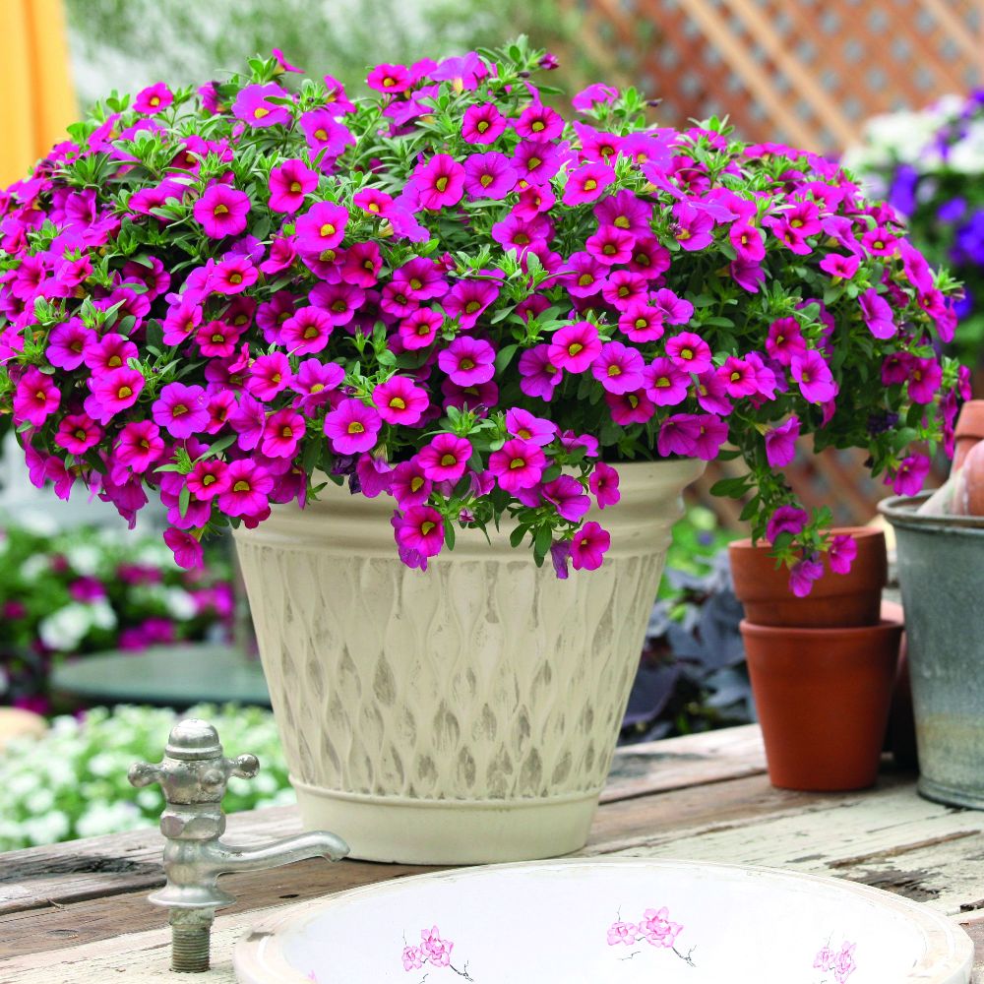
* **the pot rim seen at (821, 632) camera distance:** 140 centimeters
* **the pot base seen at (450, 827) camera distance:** 127 centimeters
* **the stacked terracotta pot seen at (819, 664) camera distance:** 141 centimeters
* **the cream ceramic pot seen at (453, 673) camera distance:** 124 centimeters
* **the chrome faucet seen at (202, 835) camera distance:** 111 centimeters
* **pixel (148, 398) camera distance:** 118 centimeters
